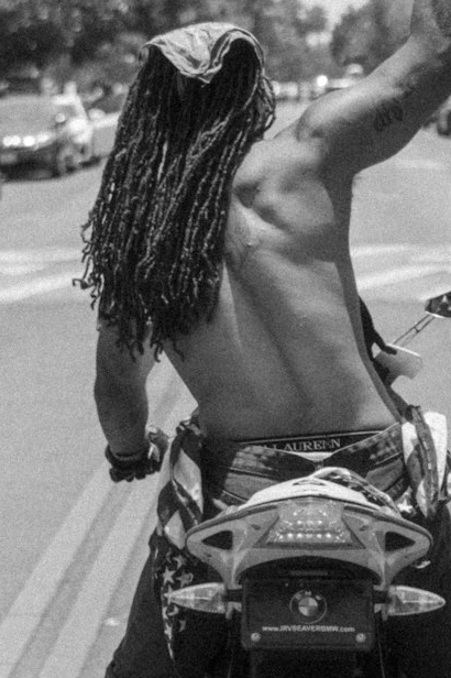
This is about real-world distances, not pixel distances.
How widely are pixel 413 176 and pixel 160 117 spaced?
38076 millimetres

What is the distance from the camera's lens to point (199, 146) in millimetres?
4276

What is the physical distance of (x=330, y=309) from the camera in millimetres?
4225

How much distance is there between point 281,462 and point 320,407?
0.42 ft

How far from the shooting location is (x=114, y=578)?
8733 millimetres

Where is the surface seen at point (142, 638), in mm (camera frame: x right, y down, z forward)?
(-149, 536, 4369)

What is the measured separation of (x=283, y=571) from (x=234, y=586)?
0.09 m

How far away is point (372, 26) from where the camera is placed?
700 cm

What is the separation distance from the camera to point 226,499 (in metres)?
4.22

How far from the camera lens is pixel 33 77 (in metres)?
65.7

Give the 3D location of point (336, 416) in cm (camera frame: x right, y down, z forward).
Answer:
(19, 13, 423)

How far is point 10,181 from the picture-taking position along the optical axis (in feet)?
140

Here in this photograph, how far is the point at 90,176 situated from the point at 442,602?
41333 mm

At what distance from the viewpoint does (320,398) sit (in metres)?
4.22

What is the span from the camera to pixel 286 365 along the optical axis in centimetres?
422

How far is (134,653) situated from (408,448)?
63cm

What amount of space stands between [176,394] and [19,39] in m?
49.9

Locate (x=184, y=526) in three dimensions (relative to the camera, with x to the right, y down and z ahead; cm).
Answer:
(-7, 32, 420)
